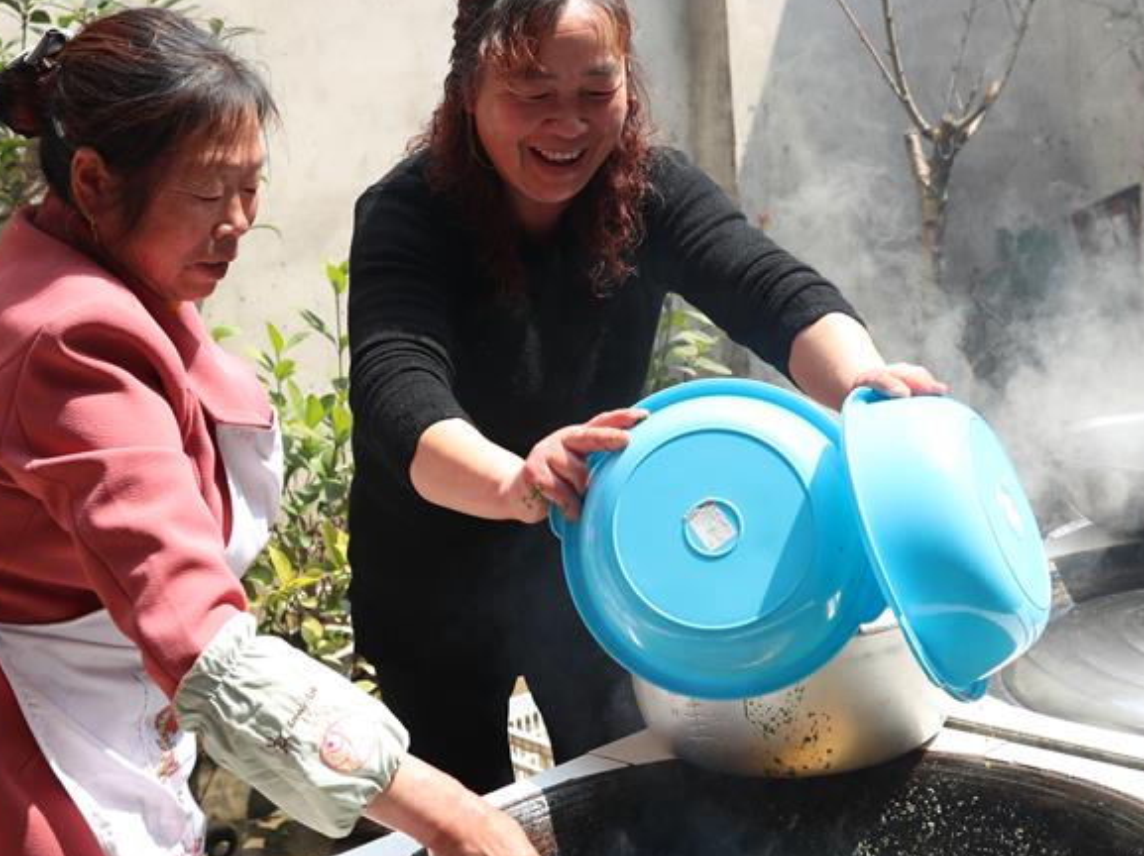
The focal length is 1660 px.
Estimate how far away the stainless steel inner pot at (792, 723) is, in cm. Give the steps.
Endpoints: (663, 745), (927, 675)
Actual size ~ 33.1 cm
Size in the image = sqrt((927 - 663)**2 + (745 - 675)**2) = 273 px
Distance from the camera = focal length * actual size / size in the image = 1660 * 33.1 / 273 = 201.3 cm
